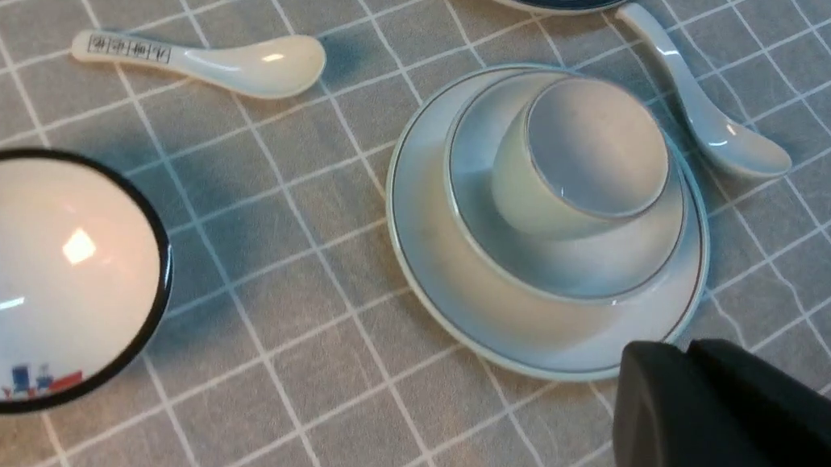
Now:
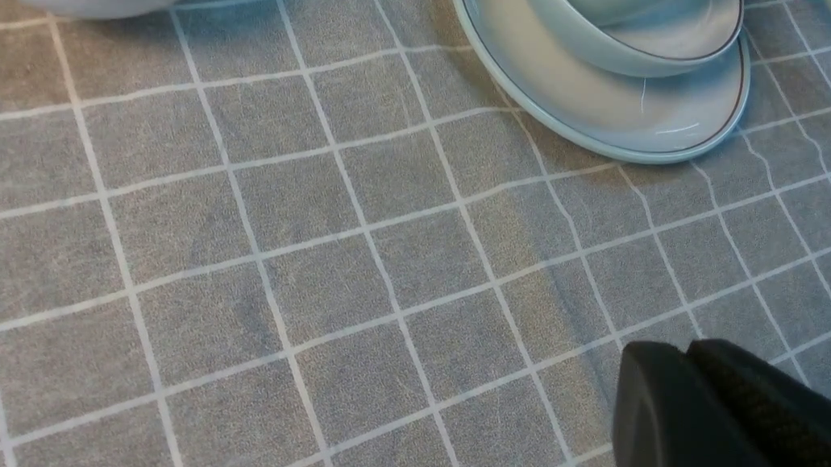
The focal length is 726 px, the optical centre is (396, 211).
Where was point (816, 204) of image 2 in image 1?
[793, 354]
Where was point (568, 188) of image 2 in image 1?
[531, 413]
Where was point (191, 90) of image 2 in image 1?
[161, 412]
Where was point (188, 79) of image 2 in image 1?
[156, 400]
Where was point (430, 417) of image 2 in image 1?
out of view
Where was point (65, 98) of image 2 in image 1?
[51, 452]
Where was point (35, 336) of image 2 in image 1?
out of view
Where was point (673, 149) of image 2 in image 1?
hidden
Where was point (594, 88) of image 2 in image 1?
[547, 302]
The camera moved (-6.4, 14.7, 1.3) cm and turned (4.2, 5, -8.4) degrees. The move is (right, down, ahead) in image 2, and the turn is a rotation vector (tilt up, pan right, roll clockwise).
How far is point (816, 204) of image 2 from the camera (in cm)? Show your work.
Match in image 1: (793, 354)
Lens distortion: small
With the camera's turn undone = (793, 354) rotated by (-4.2, -5, 8.4) degrees = (693, 454)
Disparity in y = 454 - 204 = 250 px
Pixels from centre = 454 - 211 = 243 px
Depth = (focal length × move down - pixels from centre × move ahead) / disparity = (726 × 14.7 - 243 × 1.3) / 250 = (10672.2 - 315.9) / 250 = 10356.3 / 250 = 41.4 cm
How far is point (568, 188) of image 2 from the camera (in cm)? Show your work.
Match in image 1: (531, 413)
Lens distortion: small
With the camera's turn undone = (531, 413) rotated by (-4.2, -5, 8.4) degrees = (434, 482)
Disparity in y = 482 - 188 = 294 px
Pixels from centre = 482 - 211 = 271 px
Depth = (focal length × move down - pixels from centre × move ahead) / disparity = (726 × 14.7 - 271 × 1.3) / 294 = (10672.2 - 352.3) / 294 = 10319.9 / 294 = 35.1 cm
